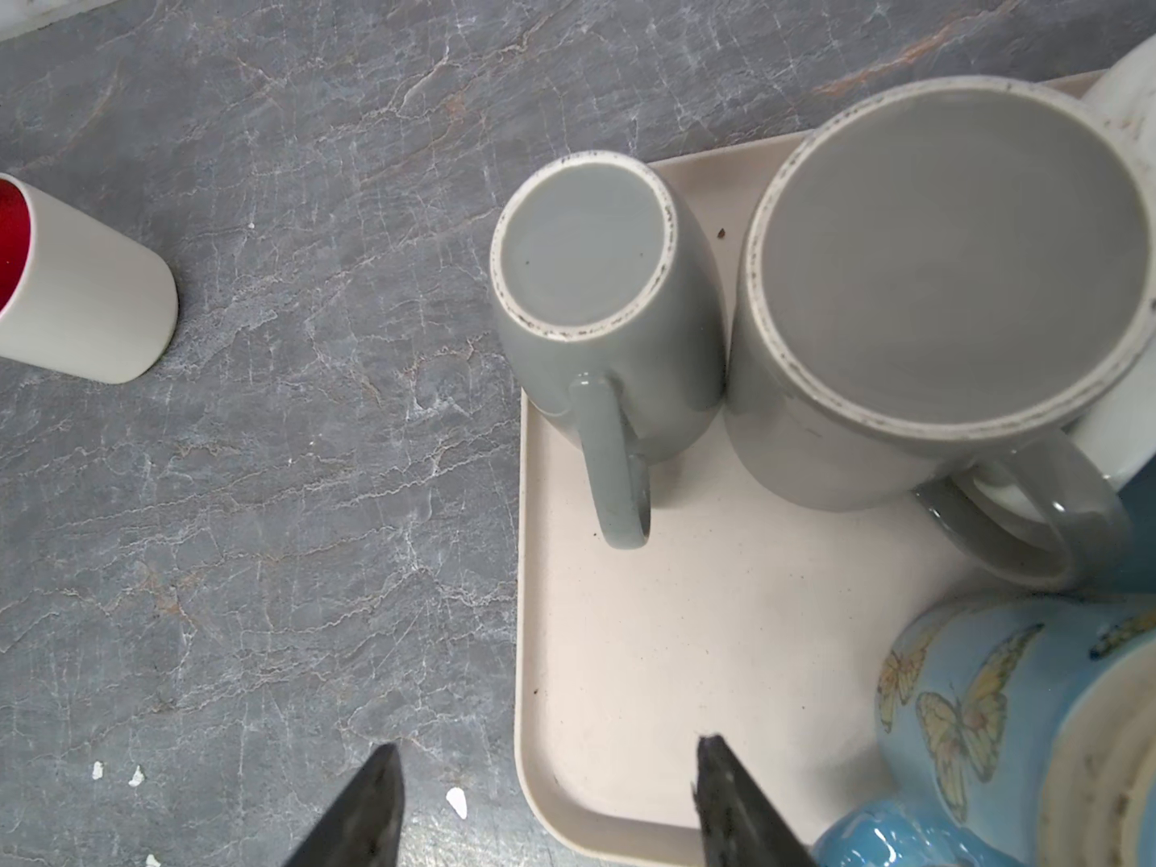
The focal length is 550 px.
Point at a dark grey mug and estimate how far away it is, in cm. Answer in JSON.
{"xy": [606, 293], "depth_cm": 14.5}
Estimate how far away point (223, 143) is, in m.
0.355
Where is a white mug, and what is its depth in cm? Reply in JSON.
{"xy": [37, 287], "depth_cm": 26.7}
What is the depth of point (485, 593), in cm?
25.2
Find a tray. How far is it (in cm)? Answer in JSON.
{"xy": [730, 629], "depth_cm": 21.6}
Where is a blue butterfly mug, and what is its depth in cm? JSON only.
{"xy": [1090, 730], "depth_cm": 9.5}
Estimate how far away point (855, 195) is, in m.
0.119
